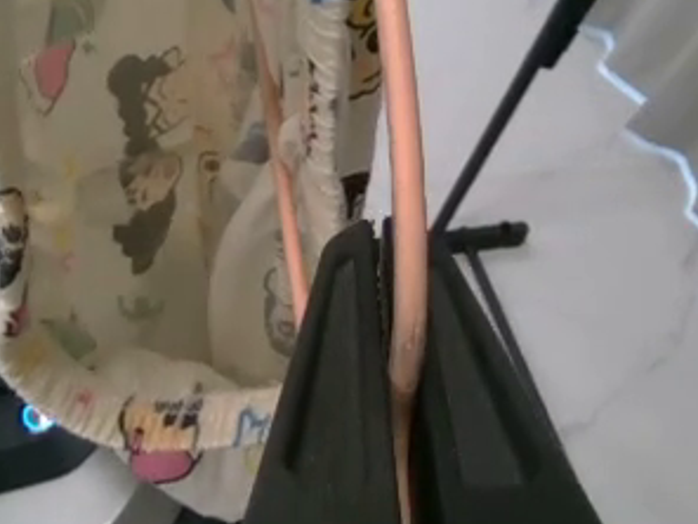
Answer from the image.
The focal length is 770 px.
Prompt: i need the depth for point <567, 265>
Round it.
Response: It's roughly 145 cm from the lens.

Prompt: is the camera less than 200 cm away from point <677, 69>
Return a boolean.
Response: True

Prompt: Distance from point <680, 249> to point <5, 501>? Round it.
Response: Just about 148 cm.

